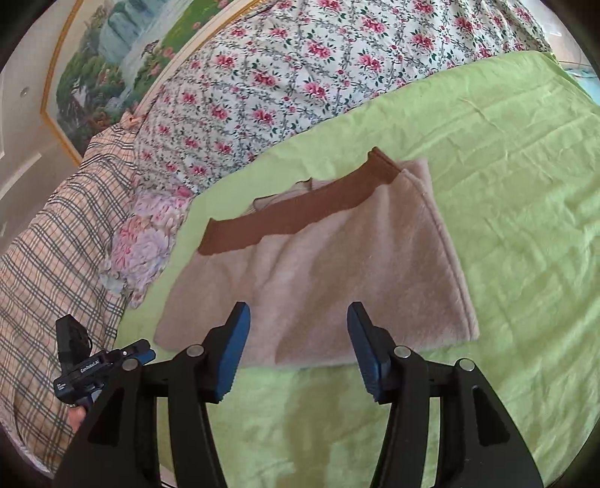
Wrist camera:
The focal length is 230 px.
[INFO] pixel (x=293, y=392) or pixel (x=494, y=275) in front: Pixel (x=494, y=275).
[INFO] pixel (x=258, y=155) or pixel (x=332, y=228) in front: Pixel (x=332, y=228).
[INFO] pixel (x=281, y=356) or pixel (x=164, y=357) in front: Pixel (x=281, y=356).
